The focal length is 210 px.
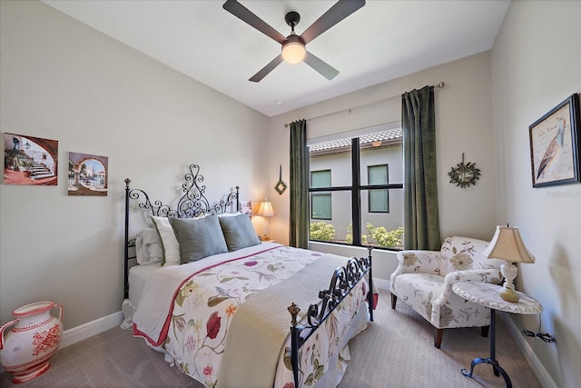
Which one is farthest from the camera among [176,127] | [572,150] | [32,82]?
[176,127]

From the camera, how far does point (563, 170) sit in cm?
129

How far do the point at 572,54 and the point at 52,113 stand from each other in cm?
377

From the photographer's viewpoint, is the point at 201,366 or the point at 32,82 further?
the point at 32,82

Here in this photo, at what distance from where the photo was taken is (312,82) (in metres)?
3.14

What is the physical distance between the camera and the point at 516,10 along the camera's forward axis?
1827mm

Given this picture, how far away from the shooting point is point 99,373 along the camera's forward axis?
162 centimetres

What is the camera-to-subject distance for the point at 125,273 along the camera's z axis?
90.6 inches

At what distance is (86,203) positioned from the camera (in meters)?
2.09

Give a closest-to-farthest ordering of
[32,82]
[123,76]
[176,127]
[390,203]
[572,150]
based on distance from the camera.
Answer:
1. [572,150]
2. [32,82]
3. [123,76]
4. [176,127]
5. [390,203]

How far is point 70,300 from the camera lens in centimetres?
197

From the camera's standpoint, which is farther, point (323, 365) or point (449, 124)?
point (449, 124)

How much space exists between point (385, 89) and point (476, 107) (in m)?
1.13

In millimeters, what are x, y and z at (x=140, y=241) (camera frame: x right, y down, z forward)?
(-1613, 507, 2293)

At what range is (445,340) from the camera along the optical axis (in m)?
1.97

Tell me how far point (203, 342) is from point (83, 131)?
2251 millimetres

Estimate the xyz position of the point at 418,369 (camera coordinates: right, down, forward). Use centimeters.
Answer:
(98, 134, 163)

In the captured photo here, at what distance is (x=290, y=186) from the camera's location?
3.99 m

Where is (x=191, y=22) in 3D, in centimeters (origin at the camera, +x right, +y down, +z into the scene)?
(-96, -166, 207)

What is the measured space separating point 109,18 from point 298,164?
9.40 feet

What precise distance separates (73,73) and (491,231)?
184 inches

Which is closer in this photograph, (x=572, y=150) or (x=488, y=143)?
(x=572, y=150)

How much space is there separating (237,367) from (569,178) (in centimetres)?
212
